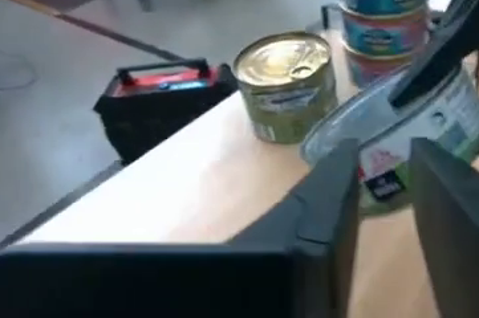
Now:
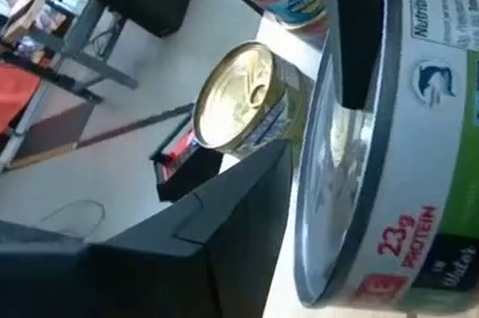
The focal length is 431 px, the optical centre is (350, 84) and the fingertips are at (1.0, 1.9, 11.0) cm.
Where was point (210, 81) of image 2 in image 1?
[268, 40]
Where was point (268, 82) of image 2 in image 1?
[315, 70]
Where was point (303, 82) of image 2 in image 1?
[333, 90]
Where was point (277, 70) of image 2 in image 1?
[326, 68]
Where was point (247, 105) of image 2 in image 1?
[288, 72]
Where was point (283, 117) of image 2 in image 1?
[305, 100]
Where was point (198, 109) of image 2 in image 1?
[246, 50]
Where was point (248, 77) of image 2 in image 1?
[301, 56]
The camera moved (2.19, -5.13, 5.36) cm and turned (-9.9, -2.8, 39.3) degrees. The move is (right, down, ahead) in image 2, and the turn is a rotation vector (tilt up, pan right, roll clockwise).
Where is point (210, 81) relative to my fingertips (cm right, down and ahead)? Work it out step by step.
Same point in image 1: (268, 40)
Lens distortion: small
Without the rotation = (268, 40) rotated by (9.9, 2.8, -39.3) degrees = (253, 26)
Parallax in y = 26 - 81 = -55 px
Pixels from centre = 26 - 84 = -58 px
Depth = (focal length * move down - pixels from centre * move ahead) / parallax = (431 * (-5.13) - (-58) * 5.36) / (-55) = (-2211.03 - (-310.88)) / (-55) = -1900.15 / (-55) = 34.5 cm
Right of the camera = (x - centre x) * depth / focal length = (210 - 350) * 34.5 / 431 = -11.2 cm
Down from the camera = (y - centre y) * depth / focal length = (81 - 84) * 34.5 / 431 = -0.2 cm
Offset = (right, down, depth) - fingertips = (-11.2, -0.2, 34.5) - (1.0, 1.9, 11.0) = (-12.2, -2.1, 23.5) cm
Between the fingers? no
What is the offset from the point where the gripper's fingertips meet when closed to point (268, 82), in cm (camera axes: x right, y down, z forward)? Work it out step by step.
Same point in image 1: (315, 70)
Lens distortion: small
Without the rotation = (315, 70) rotated by (9.9, 2.8, -39.3) degrees = (308, 19)
Parallax in y = 19 - 82 = -63 px
Pixels from centre = 19 - 84 = -65 px
Depth = (focal length * move down - pixels from centre * move ahead) / parallax = (431 * (-5.13) - (-65) * 5.36) / (-63) = (-2211.03 - (-348.4)) / (-63) = -1862.63 / (-63) = 29.6 cm
Right of the camera = (x - centre x) * depth / focal length = (268 - 350) * 29.6 / 431 = -5.6 cm
Down from the camera = (y - centre y) * depth / focal length = (82 - 84) * 29.6 / 431 = -0.1 cm
Offset = (right, down, depth) - fingertips = (-5.6, -0.1, 29.6) - (1.0, 1.9, 11.0) = (-6.6, -2.0, 18.6) cm
Between the fingers? no
